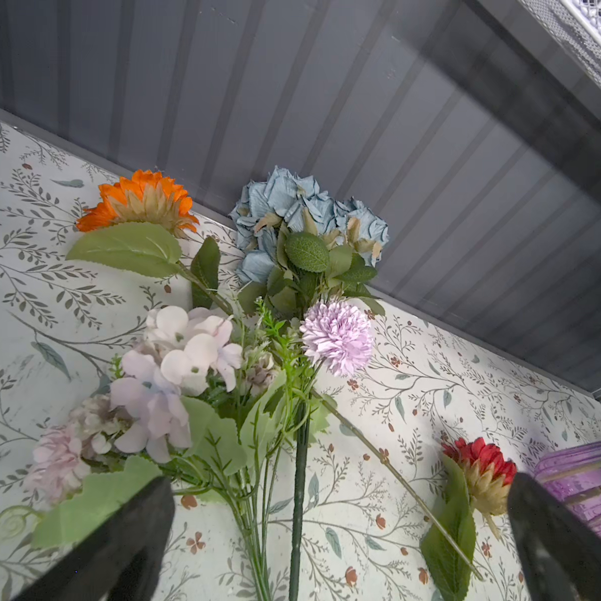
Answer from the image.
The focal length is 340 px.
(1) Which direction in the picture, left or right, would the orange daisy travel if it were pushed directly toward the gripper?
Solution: right
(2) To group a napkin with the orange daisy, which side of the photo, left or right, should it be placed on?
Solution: left
